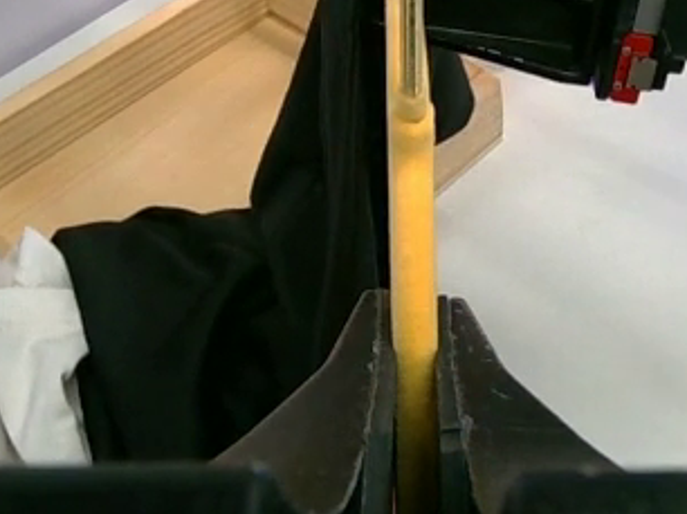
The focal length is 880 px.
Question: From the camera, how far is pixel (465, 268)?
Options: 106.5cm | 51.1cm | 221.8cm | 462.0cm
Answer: 51.1cm

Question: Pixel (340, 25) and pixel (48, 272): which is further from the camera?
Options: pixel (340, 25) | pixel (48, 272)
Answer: pixel (48, 272)

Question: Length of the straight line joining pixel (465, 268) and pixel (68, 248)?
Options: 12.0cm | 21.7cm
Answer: 21.7cm

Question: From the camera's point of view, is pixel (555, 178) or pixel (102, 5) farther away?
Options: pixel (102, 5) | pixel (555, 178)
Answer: pixel (102, 5)

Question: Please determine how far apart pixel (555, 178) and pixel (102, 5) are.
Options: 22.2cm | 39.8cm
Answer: 39.8cm

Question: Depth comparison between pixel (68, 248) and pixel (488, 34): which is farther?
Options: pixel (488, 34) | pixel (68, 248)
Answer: pixel (68, 248)

